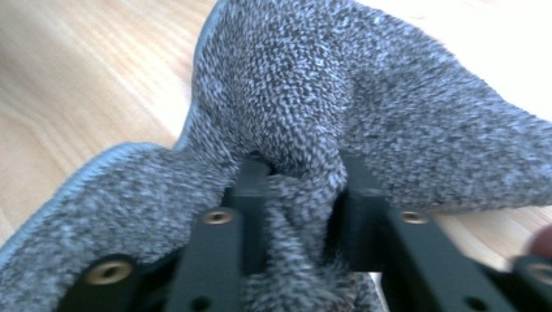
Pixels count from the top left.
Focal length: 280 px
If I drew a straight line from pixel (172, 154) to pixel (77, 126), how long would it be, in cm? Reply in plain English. It's about 5.8cm.
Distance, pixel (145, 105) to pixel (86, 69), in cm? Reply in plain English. 3.8cm
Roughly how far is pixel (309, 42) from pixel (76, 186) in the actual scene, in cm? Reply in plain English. 8.9cm or so.
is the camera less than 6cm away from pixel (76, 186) no
